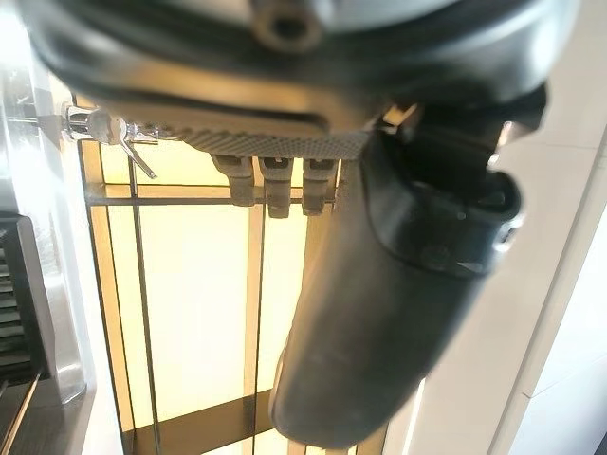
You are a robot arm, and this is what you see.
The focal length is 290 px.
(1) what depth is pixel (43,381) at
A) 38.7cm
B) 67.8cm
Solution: A
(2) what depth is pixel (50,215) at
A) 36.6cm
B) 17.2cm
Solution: A
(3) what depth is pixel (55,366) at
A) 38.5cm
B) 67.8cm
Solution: A
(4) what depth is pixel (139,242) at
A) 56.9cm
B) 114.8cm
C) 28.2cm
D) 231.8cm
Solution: A
